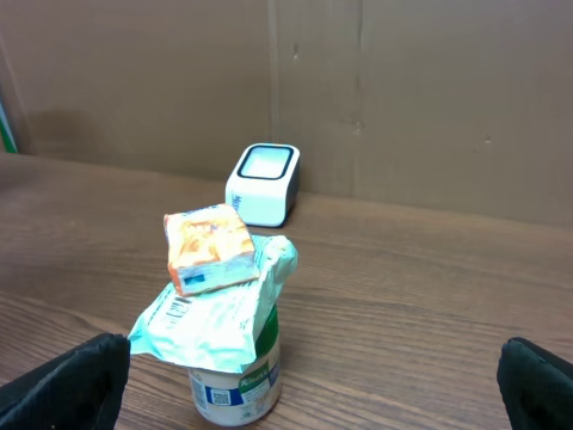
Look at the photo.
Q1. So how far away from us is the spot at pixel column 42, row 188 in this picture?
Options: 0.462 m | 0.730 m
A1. 0.730 m

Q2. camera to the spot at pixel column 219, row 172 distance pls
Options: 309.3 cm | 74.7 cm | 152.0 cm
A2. 74.7 cm

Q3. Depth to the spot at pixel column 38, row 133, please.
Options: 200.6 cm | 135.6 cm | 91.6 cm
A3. 91.6 cm

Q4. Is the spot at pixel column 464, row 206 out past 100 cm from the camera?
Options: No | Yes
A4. No

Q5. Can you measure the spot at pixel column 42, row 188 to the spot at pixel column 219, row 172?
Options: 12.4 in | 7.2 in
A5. 12.4 in

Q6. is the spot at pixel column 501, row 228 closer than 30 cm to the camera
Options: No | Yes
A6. No

